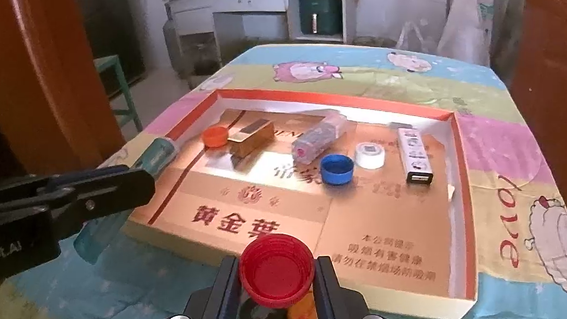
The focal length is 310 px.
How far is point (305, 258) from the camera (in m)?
0.117
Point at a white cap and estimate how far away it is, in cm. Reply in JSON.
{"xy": [371, 156], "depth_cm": 27.1}
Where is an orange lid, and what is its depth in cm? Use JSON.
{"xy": [215, 136], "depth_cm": 32.5}
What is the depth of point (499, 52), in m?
1.140
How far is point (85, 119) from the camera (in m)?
0.313
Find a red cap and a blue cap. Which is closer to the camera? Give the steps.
Red cap: at (275, 265), depth ≈ 12.0 cm
Blue cap: at (335, 167), depth ≈ 27.4 cm
Depths: 12.0 < 27.4
Closer: red cap
